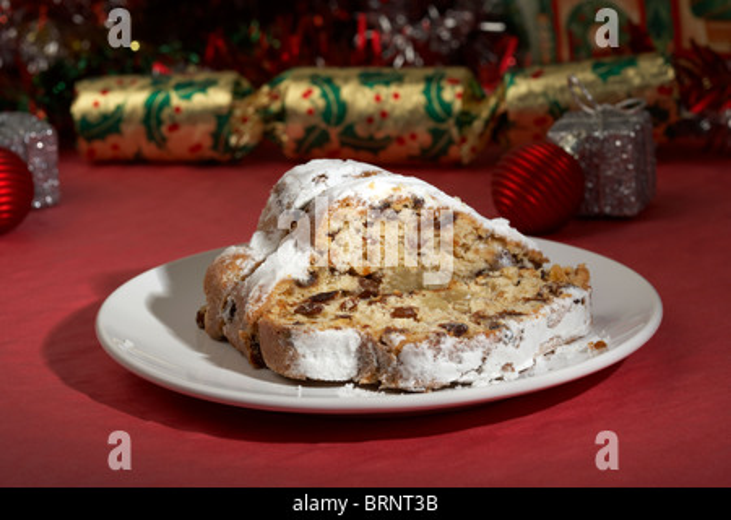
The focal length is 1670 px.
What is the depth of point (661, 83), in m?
0.838
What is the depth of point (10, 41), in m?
0.961
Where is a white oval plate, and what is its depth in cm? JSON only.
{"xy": [228, 377], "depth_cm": 56.8}
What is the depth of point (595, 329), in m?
0.590
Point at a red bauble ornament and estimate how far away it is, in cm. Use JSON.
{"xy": [538, 187], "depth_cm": 74.0}
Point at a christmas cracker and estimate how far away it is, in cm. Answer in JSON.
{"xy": [350, 112], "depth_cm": 87.1}
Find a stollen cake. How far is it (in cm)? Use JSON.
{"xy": [389, 286], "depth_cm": 59.0}
